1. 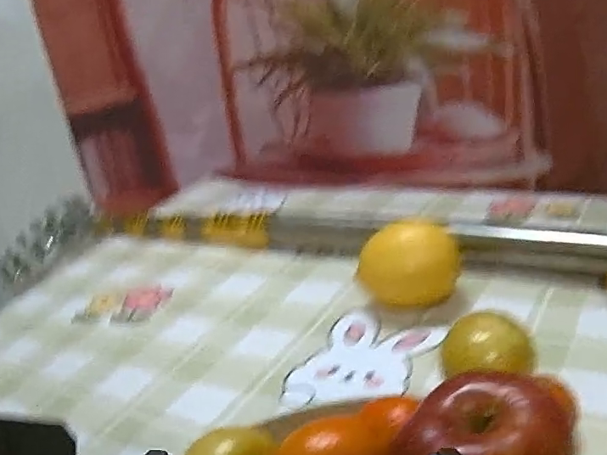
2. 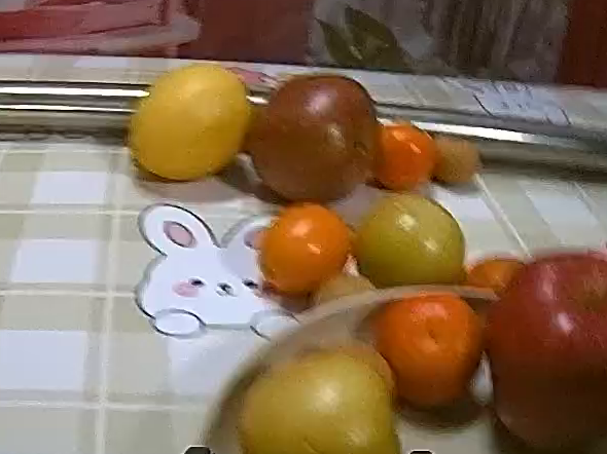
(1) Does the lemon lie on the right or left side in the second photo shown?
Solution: Left
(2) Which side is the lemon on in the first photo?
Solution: Right
